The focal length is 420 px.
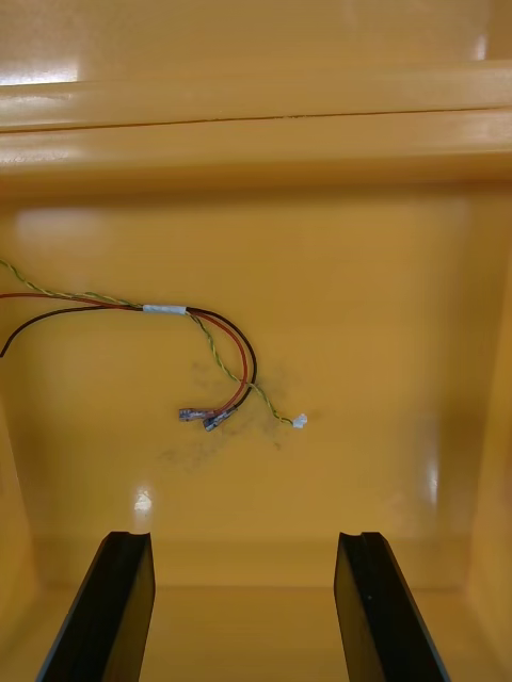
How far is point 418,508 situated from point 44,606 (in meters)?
0.265

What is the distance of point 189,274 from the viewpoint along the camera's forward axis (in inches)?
9.20

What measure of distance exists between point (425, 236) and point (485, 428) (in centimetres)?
12.4

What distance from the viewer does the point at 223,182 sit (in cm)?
19.6

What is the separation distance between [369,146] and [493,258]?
117 mm

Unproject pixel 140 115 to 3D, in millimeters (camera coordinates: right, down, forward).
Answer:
(-39, -83, 154)

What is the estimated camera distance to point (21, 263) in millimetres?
235

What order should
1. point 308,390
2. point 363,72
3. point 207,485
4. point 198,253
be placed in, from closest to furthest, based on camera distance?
point 363,72
point 198,253
point 308,390
point 207,485

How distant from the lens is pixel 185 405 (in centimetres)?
25.6

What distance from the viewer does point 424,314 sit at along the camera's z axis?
23.6cm

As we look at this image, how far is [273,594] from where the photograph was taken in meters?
0.290

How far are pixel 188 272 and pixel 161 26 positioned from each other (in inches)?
4.68

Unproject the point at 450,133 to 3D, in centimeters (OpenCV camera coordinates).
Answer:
(7.4, -7.5, 15.2)

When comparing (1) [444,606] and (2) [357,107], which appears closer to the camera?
(2) [357,107]

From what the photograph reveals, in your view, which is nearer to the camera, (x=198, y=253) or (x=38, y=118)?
(x=38, y=118)

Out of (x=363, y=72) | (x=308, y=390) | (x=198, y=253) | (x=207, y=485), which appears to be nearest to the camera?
(x=363, y=72)

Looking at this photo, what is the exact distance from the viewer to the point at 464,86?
147 mm

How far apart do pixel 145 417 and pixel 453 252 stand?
20.1 centimetres

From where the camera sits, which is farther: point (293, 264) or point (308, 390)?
point (308, 390)

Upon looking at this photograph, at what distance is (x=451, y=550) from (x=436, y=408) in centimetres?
10.7

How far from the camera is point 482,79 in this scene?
14.6 centimetres

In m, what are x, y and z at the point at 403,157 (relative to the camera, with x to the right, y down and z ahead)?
(0.058, -0.068, 0.156)

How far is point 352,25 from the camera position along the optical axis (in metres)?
0.197
